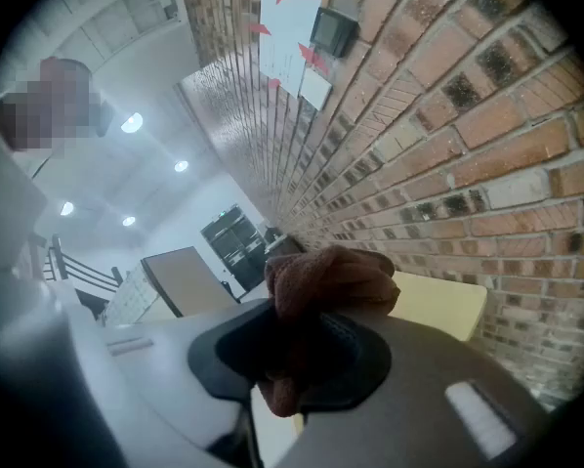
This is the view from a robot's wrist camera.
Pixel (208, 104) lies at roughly 112.6 centimeters from the camera.
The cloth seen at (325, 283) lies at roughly 9.0 centimeters from the camera.
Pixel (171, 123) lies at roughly 288.5 centimeters from the camera.
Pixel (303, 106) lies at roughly 36.3 centimeters from the camera.
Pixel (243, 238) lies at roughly 541.8 centimeters from the camera.
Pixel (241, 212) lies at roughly 535.9 centimeters from the camera.
